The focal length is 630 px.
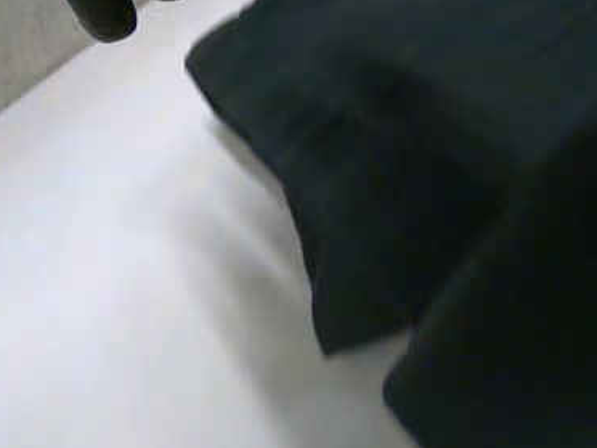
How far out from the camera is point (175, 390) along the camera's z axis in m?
0.329

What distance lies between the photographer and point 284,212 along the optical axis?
37.7 cm

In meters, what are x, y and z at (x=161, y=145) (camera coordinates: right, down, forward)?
(-0.098, -0.057, 0.460)

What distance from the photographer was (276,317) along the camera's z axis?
33.4 centimetres

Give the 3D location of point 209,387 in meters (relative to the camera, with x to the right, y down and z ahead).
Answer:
(-0.043, 0.081, 0.323)

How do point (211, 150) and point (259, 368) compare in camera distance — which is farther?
point (211, 150)

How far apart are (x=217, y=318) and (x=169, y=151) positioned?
0.505 ft

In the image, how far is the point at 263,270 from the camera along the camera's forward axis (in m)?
0.356

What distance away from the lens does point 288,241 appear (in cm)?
36.2

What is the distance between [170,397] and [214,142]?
0.183 m

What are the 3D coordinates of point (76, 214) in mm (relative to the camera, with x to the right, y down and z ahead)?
(-151, -7, 446)

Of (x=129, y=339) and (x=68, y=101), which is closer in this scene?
(x=129, y=339)

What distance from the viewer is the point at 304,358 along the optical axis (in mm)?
312

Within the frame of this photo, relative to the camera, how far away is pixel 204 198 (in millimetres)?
410

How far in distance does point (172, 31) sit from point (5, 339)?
0.970ft

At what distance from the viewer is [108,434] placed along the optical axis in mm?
326

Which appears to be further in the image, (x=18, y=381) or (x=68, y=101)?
(x=68, y=101)

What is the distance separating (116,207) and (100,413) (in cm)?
14.8

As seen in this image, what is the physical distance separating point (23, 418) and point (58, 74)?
0.347 meters

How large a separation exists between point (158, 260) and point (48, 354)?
77 mm

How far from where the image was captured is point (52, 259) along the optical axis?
425mm
